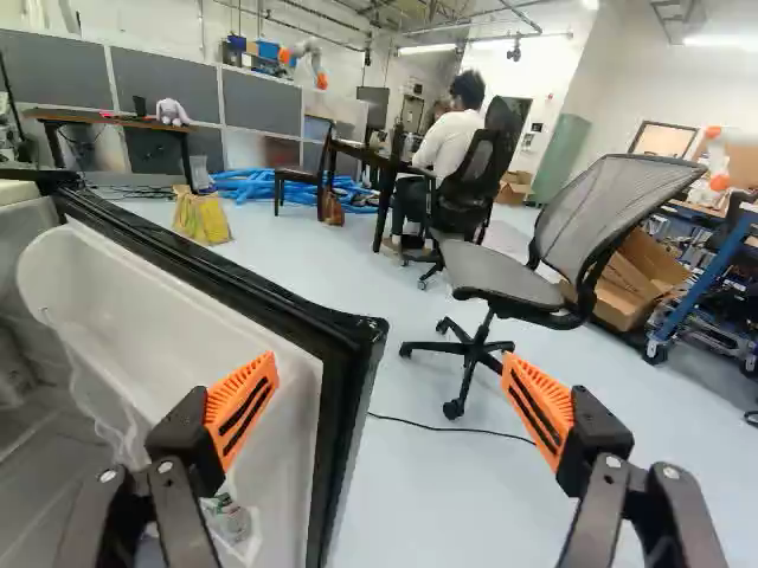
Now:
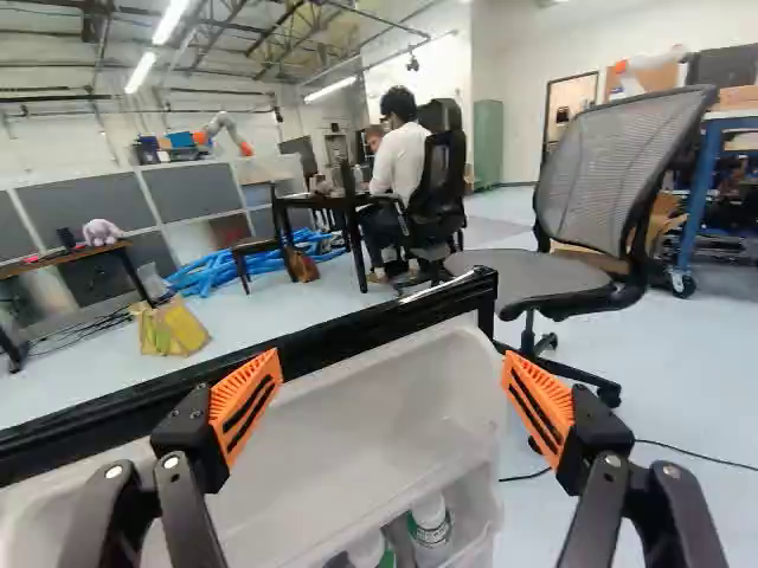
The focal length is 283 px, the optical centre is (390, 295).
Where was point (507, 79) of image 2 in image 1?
[605, 103]
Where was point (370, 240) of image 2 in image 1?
[398, 207]
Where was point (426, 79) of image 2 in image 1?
[520, 73]
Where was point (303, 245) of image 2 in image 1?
[340, 191]
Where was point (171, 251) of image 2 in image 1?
[224, 152]
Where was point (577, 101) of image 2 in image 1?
[666, 151]
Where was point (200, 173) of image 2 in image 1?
[273, 89]
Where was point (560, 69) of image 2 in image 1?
[662, 112]
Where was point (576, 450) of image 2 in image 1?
on the gripper
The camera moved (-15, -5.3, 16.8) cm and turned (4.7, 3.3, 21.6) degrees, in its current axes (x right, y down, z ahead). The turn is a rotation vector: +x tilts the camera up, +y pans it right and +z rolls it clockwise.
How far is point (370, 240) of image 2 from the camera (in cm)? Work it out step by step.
Match in image 1: (398, 207)
Lens distortion: small
Without the rotation = (398, 207) rotated by (-4.7, -3.3, -21.6) degrees = (354, 237)
Parallax in x = 354 - 370 = -16 px
Pixels from centre = 354 - 390 = -36 px
Depth = (focal length × move right - pixels from centre × move ahead) / parallax = (283 × (-15) - (-36) × 16.8) / (-16) = (-4245 - (-604.8)) / (-16) = -3640.2 / (-16) = 227.5 cm
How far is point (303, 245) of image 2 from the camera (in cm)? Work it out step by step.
Match in image 1: (340, 191)
Lens distortion: small
Without the rotation = (340, 191) rotated by (-4.7, -3.3, -21.6) degrees = (294, 243)
Parallax in x = 294 - 303 = -9 px, too small to triangulate
Depth ≈ 332.3 cm
